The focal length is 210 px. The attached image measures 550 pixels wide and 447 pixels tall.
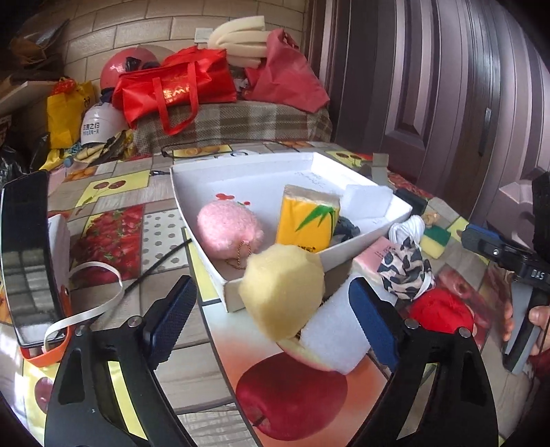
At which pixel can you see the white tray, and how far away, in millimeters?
(372,234), 213 millimeters

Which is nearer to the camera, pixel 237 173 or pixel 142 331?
pixel 142 331

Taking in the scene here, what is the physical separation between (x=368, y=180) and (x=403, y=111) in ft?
1.960

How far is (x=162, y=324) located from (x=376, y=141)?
982 millimetres

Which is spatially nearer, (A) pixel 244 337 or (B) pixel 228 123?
(A) pixel 244 337

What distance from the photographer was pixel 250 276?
129 mm

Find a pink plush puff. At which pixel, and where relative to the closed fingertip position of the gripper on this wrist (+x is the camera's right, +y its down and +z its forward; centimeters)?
(228,229), offset (-3.7, -3.1, 4.7)

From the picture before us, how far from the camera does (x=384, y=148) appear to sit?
30.73 inches

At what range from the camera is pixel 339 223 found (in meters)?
0.253

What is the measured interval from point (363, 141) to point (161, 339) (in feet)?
3.375

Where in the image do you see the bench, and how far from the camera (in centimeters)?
[165, 241], 22.2 centimeters

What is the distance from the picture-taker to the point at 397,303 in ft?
0.583

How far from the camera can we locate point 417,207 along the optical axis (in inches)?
12.51

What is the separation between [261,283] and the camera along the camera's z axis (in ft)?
0.405

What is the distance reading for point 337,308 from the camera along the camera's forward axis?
150 mm

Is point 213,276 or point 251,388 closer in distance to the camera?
point 251,388

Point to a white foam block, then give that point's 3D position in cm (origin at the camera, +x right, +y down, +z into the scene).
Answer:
(330, 340), at (4.0, 8.0, 12.7)

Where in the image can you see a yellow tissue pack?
[306,220]

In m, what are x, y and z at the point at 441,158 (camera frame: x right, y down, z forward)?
(0.587, -0.230, 0.534)

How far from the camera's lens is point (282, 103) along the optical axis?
0.662m

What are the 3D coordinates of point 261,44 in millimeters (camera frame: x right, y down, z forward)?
(-39, -666, 568)

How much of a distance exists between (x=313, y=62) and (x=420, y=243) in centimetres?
91.3
